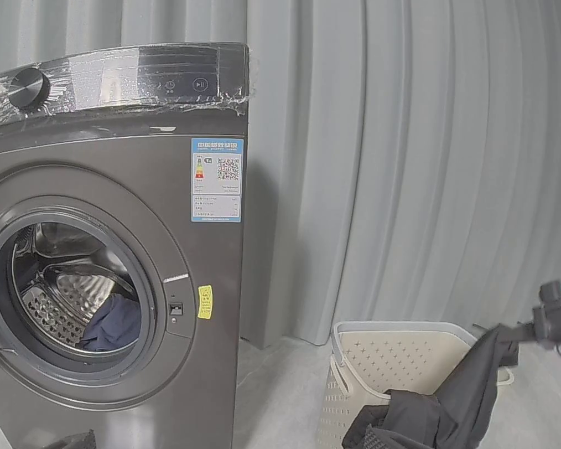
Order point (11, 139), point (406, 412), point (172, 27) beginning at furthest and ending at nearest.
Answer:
point (172, 27) > point (406, 412) > point (11, 139)

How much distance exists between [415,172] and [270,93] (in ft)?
2.020

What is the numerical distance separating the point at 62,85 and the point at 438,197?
1225mm

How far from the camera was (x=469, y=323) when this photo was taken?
51.64 inches

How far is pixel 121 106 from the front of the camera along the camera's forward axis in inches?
12.81

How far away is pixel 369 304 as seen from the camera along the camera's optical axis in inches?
44.28

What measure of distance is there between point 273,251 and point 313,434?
59.4 centimetres

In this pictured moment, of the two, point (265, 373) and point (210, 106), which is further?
point (265, 373)

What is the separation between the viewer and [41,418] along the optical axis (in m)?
0.383

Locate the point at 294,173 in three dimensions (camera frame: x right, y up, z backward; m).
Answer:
(0.047, 0.174, -0.994)

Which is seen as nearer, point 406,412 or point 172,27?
point 406,412

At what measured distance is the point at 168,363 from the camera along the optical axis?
0.420 m

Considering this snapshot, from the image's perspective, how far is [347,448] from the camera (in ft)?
1.362

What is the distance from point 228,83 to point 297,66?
0.662 metres

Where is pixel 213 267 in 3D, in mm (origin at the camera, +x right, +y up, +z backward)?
(-94, -60, -401)

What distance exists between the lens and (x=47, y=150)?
319mm

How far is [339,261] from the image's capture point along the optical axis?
106.3cm

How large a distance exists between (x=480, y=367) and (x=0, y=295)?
0.878 m

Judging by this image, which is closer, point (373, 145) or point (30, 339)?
point (30, 339)

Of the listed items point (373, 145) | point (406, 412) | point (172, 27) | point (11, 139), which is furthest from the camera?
point (373, 145)

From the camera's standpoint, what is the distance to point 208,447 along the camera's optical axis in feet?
1.542

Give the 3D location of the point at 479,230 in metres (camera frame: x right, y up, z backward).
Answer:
(0.929, 0.013, -1.251)

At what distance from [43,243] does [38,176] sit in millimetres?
405
